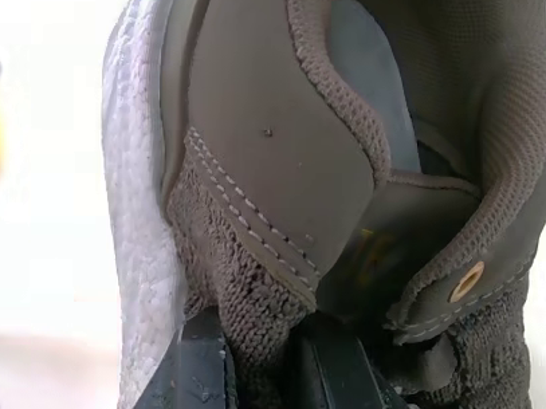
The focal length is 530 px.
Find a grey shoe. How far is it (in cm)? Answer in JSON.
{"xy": [332, 132], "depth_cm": 7.3}
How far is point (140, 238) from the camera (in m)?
0.11
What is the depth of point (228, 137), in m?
0.08
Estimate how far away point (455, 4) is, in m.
0.10
